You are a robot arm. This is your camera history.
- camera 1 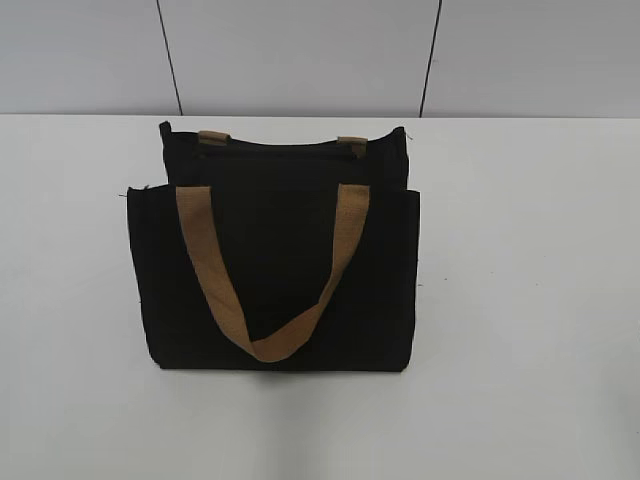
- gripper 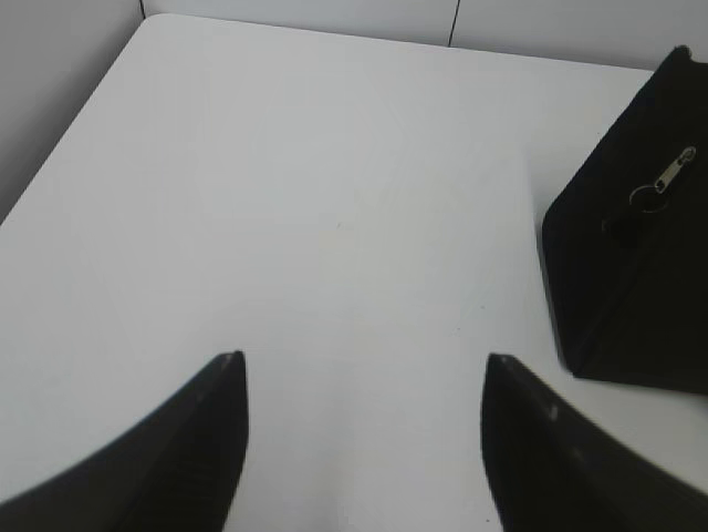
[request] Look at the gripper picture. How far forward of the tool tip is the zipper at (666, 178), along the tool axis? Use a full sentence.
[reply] Along the gripper's pointing direction, the zipper at (666, 178) lies ahead of the fingertips by 0.21 m.
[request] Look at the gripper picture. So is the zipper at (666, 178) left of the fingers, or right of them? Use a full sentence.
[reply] With respect to the fingers, the zipper at (666, 178) is located on the right.
